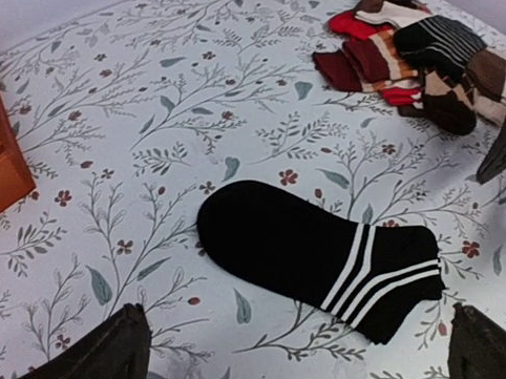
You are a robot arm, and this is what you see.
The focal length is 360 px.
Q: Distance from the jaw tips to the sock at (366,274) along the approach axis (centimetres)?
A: It's 11.8 centimetres.
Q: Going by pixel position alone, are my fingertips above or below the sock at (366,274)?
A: In the picture, the fingertips are below the sock at (366,274).
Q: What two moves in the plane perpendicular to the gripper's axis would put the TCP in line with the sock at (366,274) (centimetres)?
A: It's 4.9 centimetres right and 9.8 centimetres down in the gripper's frame.
